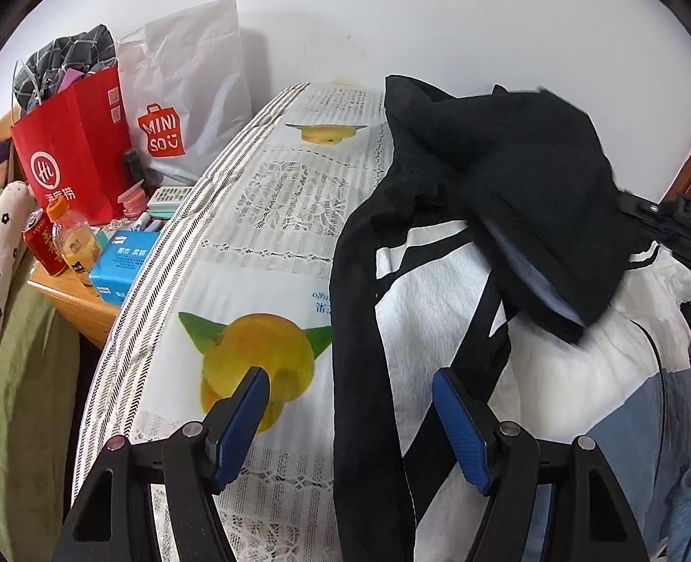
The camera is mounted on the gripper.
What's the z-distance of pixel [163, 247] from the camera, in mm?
156 millimeters

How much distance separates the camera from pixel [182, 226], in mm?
167 millimeters

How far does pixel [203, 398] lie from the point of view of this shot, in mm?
109 millimeters

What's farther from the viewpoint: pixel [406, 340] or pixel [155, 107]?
pixel [155, 107]

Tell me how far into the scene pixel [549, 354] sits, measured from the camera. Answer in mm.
125 millimeters

